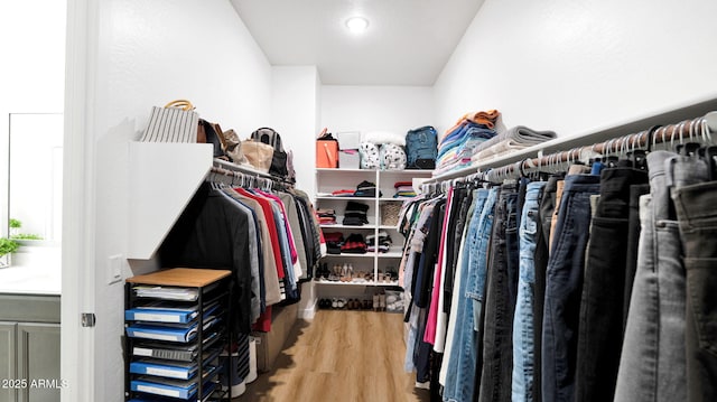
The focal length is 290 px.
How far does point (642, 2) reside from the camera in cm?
93

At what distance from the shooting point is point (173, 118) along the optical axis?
4.67 ft

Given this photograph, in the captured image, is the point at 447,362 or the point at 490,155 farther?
the point at 490,155

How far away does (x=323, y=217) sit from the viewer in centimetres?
358

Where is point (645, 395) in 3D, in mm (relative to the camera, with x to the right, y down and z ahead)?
(426, 289, 431)

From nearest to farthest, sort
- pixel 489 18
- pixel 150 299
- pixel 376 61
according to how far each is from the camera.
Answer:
1. pixel 150 299
2. pixel 489 18
3. pixel 376 61

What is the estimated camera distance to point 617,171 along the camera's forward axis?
53 centimetres

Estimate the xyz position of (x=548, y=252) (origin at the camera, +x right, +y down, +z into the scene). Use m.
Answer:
(0.47, 0.13, 0.72)

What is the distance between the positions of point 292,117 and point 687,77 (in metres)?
3.13

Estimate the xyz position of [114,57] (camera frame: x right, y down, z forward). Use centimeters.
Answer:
(-105, -62, 126)

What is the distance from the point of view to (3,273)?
73.7 inches

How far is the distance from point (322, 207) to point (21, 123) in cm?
268

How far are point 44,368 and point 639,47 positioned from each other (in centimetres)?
285

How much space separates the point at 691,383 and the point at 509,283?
0.54 m

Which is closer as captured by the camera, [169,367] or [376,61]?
[169,367]

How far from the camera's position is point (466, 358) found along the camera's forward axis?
3.54 feet

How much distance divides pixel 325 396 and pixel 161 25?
245cm

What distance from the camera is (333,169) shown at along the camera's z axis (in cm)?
346

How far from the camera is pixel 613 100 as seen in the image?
3.44ft

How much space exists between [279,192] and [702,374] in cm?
249

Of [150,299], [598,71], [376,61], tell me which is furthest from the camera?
[376,61]

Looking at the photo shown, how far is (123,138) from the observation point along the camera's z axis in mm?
1317

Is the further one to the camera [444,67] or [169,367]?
[444,67]
